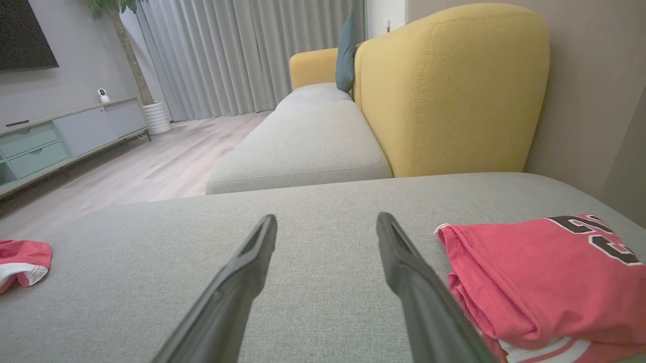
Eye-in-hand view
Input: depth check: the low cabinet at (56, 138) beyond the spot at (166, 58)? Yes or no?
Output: no
